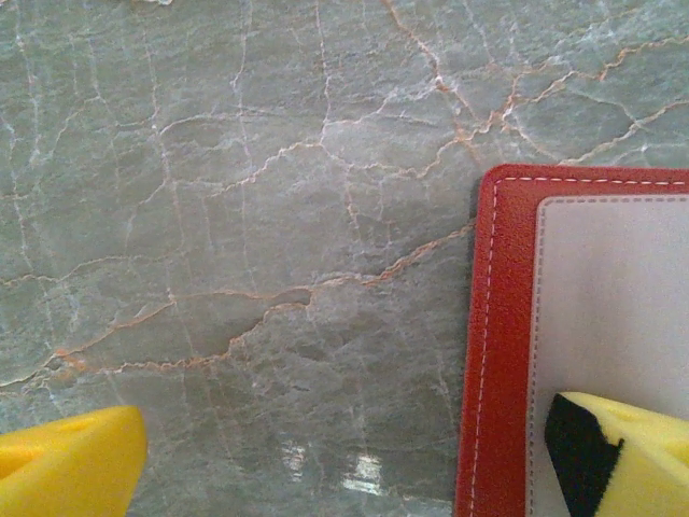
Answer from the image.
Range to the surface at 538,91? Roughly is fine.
4 inches, roughly.
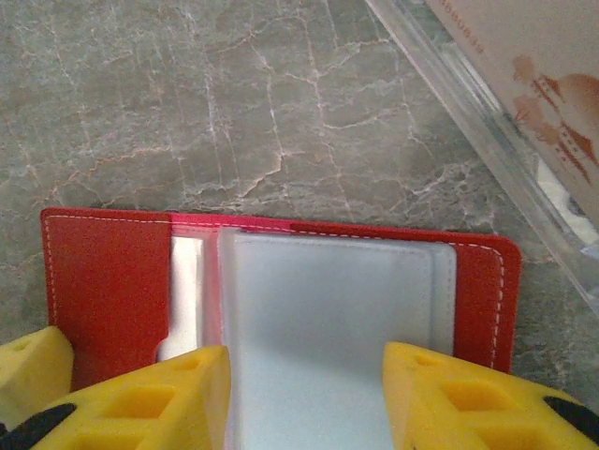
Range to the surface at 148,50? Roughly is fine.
5 inches, roughly.
